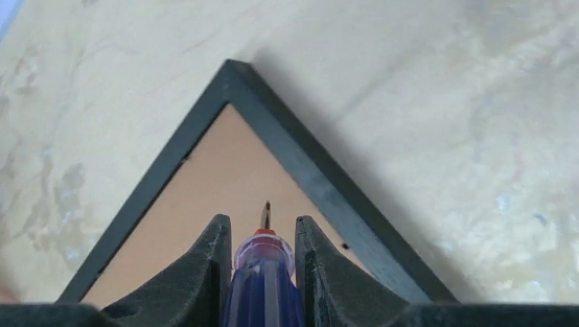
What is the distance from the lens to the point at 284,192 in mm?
279

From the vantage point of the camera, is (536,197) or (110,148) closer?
(536,197)

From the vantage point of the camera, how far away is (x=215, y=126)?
1.005 ft

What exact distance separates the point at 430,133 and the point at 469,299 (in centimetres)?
9.1

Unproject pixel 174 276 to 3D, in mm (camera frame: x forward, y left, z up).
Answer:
(92, 24, -23)

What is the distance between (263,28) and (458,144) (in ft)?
0.468

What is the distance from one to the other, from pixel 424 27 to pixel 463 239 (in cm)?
11.4

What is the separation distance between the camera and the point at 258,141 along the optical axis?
288 millimetres

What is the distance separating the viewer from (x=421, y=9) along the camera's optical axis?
247 millimetres

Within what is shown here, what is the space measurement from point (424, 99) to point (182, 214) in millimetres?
184

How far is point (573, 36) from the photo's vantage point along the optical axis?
214 millimetres

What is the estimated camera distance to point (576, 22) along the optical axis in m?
0.213

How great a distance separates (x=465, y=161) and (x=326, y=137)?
0.266 ft

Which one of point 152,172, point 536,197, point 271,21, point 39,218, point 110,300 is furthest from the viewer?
point 39,218

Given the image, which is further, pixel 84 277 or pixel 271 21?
pixel 84 277

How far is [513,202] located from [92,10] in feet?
1.168

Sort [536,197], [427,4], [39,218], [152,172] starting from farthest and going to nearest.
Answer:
1. [39,218]
2. [152,172]
3. [427,4]
4. [536,197]

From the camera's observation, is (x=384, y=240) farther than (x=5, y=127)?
No

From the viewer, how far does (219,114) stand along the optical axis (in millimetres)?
303

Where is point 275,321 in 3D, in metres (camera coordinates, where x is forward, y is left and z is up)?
(0.104, 0.003, -0.037)

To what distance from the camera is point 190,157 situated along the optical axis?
12.59 inches

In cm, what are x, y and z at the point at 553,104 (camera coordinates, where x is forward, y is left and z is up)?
(21.9, -12.4, 2.7)

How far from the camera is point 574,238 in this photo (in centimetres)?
21.7
